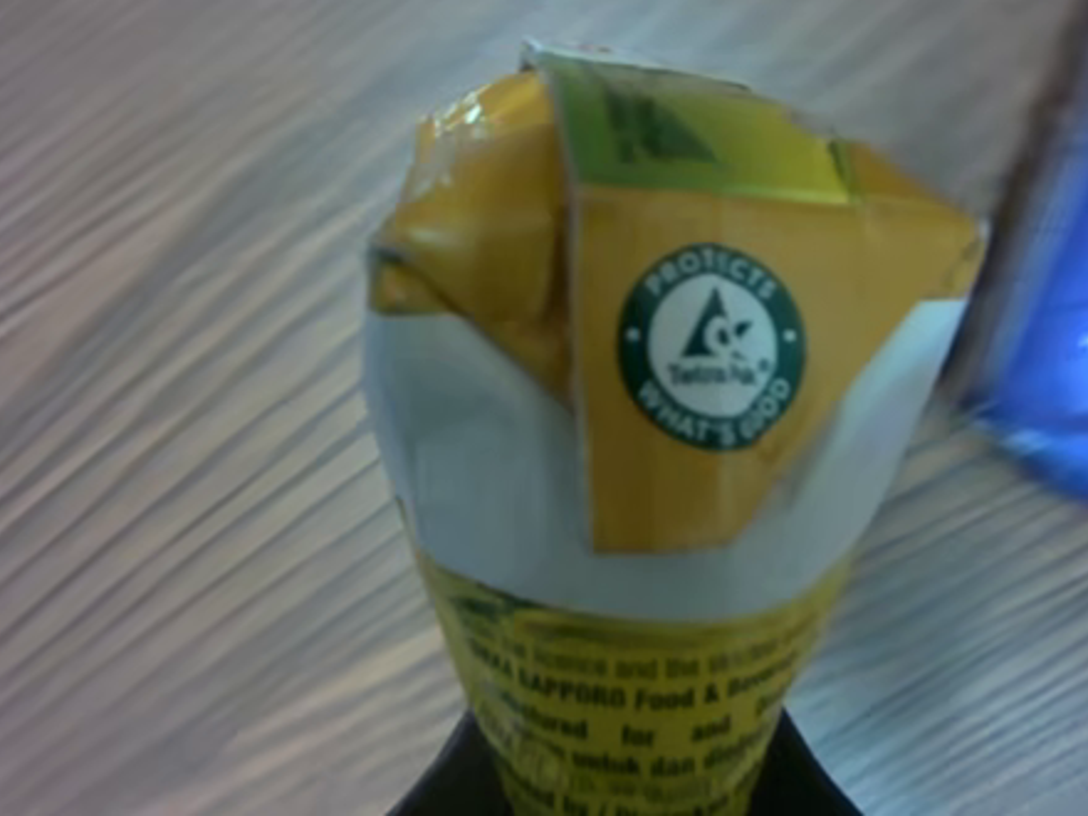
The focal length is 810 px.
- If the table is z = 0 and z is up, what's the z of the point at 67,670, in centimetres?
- 0.0 cm
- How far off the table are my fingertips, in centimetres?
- 10.3 cm
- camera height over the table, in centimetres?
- 19.3 cm
